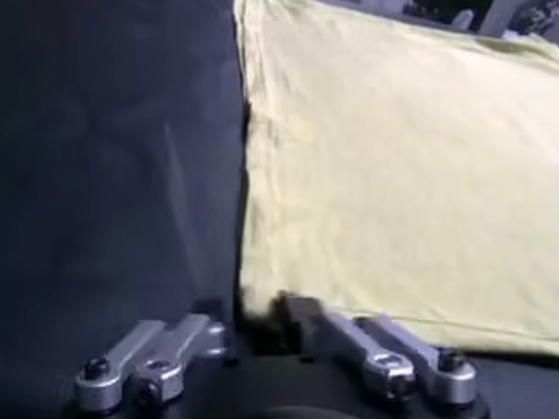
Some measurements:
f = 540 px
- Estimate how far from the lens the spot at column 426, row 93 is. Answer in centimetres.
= 47.6
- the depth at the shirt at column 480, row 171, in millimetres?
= 387
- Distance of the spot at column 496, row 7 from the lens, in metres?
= 1.565
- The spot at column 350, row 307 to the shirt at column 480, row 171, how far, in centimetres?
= 18.7
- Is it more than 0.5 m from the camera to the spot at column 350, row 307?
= No.
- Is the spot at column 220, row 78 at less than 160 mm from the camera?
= No.
